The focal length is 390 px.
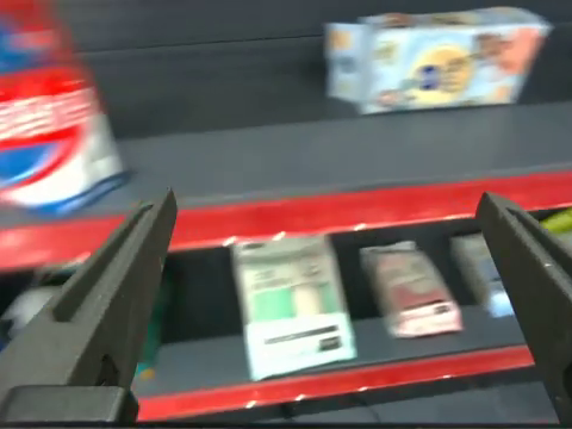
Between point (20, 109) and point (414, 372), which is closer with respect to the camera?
point (20, 109)

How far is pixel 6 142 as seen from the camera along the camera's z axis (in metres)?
0.339

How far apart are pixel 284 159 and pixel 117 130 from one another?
233 mm

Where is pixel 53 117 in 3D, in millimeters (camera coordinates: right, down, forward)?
(-197, -82, 336)

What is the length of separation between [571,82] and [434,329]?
1.489 feet

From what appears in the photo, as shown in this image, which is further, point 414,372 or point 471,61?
point 414,372

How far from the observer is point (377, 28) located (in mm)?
446

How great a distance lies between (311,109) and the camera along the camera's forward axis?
1.730 ft

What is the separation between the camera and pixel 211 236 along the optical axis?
39.7 cm

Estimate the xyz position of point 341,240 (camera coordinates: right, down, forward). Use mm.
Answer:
(125, 58, 869)

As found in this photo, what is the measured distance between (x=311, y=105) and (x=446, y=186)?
0.226 m

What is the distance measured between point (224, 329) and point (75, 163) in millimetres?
499

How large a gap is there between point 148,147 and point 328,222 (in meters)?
0.241

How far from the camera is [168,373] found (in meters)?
0.717

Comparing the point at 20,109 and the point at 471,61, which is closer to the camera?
the point at 20,109

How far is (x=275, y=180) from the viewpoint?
41.1cm

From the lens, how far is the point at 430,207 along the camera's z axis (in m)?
0.399

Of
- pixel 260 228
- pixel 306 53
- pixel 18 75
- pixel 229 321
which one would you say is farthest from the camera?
pixel 229 321

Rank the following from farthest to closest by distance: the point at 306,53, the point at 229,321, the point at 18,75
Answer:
the point at 229,321
the point at 306,53
the point at 18,75

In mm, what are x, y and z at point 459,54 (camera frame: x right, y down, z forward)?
(204, -188, 450)

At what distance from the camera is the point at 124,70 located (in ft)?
1.993

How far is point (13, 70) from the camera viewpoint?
1.007ft

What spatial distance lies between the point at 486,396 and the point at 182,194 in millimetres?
1027
